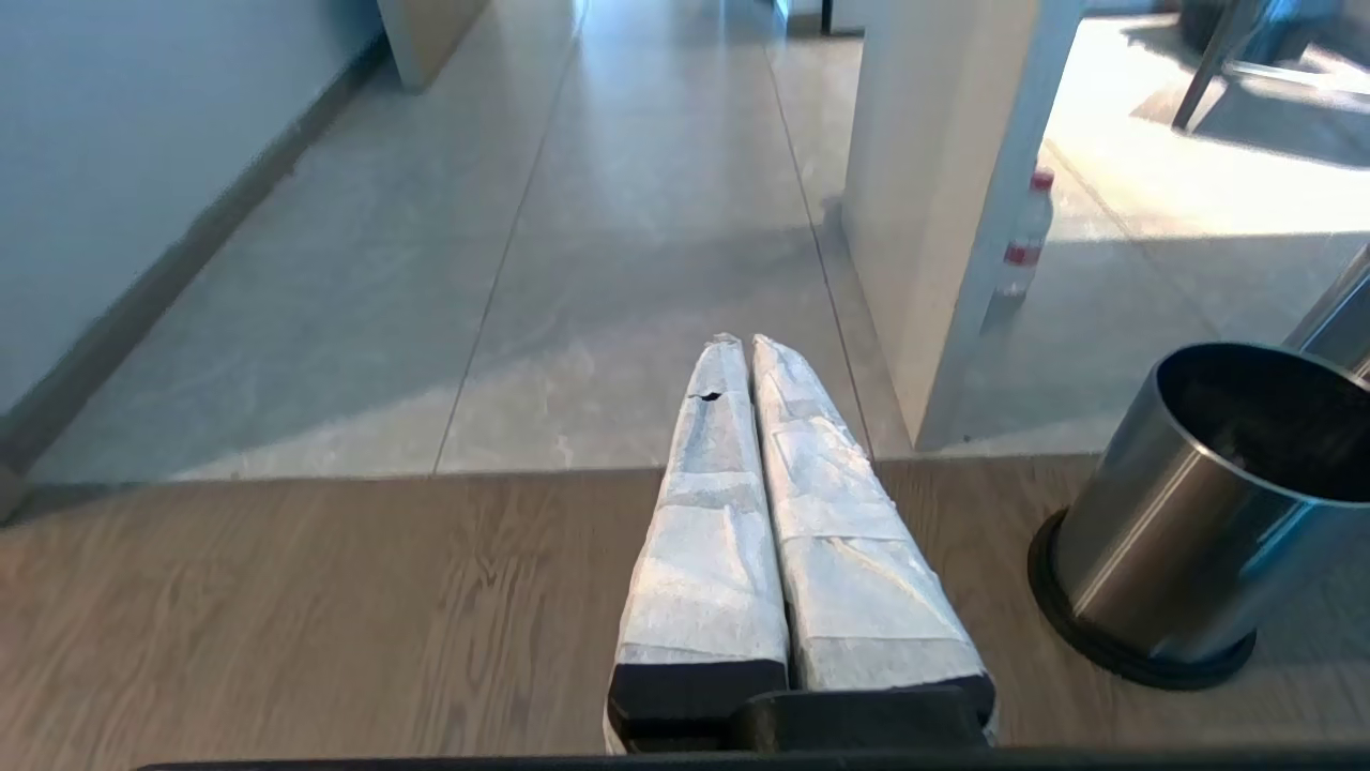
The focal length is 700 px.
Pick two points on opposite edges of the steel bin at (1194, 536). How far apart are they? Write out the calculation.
Actual size ≈ 36.2 cm
Edges: (1102, 668), (1319, 360)
Apparent size = √((1319 − 1102)² + (668 − 360)²) = 377 px
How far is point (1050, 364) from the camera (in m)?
1.071
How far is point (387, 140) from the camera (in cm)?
175.1
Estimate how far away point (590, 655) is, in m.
0.762
